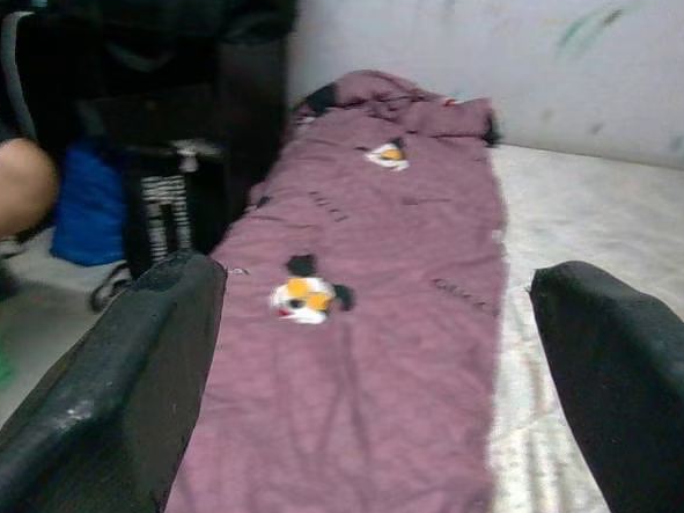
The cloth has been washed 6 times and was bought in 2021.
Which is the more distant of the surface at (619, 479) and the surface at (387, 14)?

the surface at (387, 14)

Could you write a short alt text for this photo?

A robot gripper's view of a long strip of printed fabric laid out on a pale surface beside some dark bags.

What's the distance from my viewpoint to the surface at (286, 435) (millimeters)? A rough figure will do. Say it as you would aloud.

four hundred sixty-seven millimetres

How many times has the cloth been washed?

The cloth has been washed 6 times.

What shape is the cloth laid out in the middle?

A long, roughly rectangular strip

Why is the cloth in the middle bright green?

It isn't green; the cloth is a dusty purple or mauve colour.

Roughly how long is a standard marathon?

About 42 kilometres

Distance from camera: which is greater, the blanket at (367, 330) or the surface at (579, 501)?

the blanket at (367, 330)

